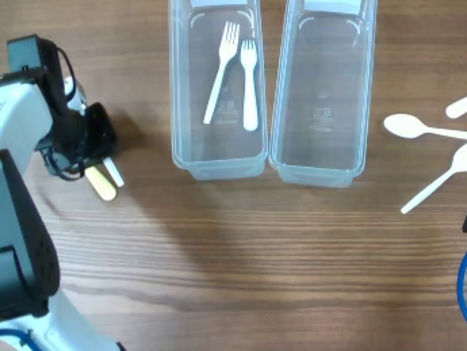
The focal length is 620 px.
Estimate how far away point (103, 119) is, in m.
0.84
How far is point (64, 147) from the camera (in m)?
0.79
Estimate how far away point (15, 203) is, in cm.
47.9
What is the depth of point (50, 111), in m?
0.67
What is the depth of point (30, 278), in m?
0.48
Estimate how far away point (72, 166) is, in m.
0.84
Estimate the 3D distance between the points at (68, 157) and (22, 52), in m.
0.16
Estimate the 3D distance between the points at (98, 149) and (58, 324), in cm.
32.6
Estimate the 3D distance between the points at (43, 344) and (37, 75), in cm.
28.3
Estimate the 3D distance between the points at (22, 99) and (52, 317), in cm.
22.2
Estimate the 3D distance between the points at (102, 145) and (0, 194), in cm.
36.4
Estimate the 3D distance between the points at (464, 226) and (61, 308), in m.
0.45
